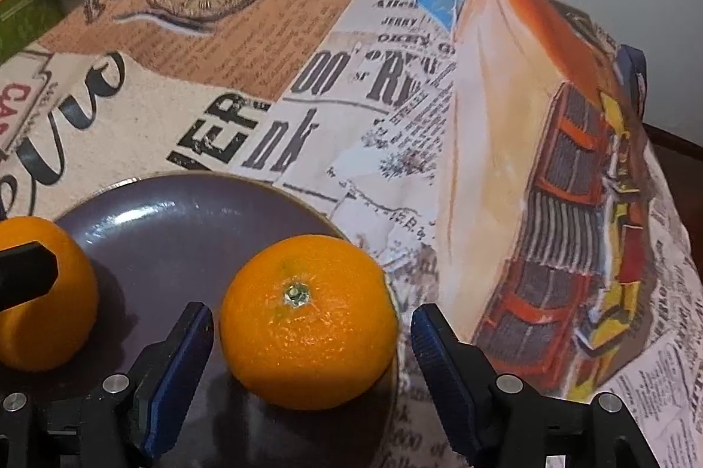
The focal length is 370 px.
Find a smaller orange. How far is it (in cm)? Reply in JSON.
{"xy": [309, 316], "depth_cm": 10.9}
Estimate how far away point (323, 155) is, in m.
0.212
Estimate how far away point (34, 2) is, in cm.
92.0
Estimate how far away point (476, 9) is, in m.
0.279
